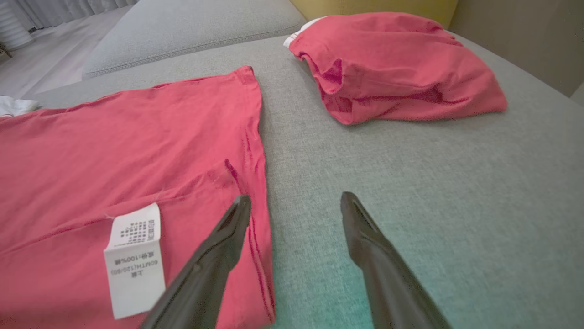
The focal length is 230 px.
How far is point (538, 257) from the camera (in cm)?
11.9
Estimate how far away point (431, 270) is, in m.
0.121
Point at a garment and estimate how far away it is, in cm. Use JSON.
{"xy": [396, 72], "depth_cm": 17.2}
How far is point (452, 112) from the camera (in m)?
0.178
